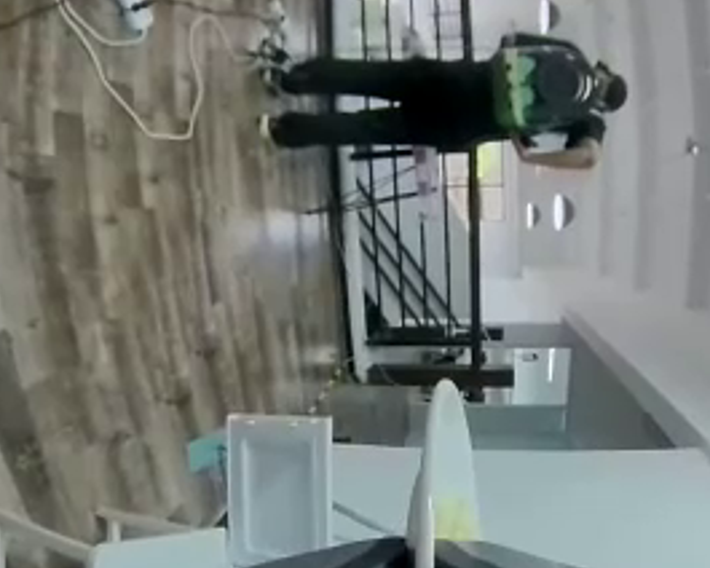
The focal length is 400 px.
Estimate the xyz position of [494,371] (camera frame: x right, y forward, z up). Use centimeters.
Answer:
(103.4, 283.7, -63.9)

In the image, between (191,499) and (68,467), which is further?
(191,499)

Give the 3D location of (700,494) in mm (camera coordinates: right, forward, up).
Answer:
(1434, 1180, -846)

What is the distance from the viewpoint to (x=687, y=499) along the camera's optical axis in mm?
1170

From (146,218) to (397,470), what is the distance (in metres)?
1.44

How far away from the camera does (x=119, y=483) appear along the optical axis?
1.04 meters

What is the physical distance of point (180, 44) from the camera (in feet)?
4.59

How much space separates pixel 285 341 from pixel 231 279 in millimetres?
574

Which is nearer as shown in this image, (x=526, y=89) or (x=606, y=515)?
(x=606, y=515)

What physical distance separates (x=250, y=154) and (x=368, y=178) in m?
1.32

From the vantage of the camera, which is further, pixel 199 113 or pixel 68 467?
pixel 199 113

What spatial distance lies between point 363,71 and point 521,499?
2.08 meters

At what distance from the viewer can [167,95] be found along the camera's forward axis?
1.36 meters

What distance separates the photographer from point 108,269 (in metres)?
1.11

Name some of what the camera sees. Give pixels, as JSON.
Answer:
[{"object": "plate", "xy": [432, 491]}]

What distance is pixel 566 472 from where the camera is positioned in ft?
4.95

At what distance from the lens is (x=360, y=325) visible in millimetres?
3134

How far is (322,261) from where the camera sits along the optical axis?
9.067 ft
